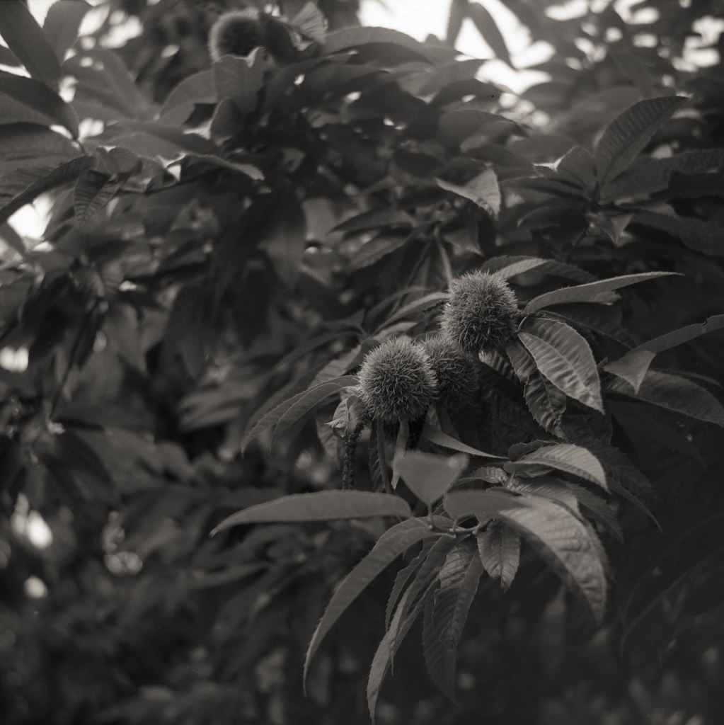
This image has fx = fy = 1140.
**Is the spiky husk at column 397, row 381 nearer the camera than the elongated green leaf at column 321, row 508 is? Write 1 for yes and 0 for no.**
0

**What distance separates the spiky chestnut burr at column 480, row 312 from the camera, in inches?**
Approx. 35.8 in.

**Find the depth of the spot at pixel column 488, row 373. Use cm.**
Approx. 93.3 cm.

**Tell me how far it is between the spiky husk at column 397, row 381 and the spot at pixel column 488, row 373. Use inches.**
Approx. 3.6 in.

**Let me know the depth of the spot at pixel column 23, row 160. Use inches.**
Approx. 43.2 in.

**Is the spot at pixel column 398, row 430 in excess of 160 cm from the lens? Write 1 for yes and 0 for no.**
0

